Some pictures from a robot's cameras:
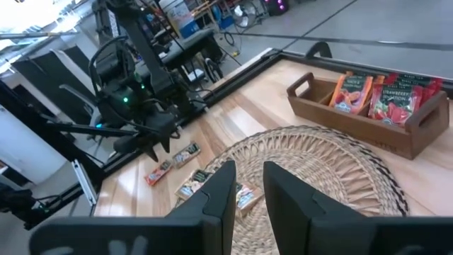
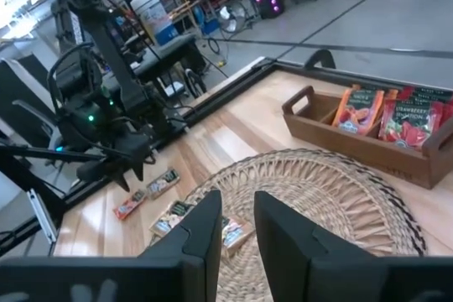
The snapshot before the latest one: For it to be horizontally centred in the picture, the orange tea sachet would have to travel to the left.
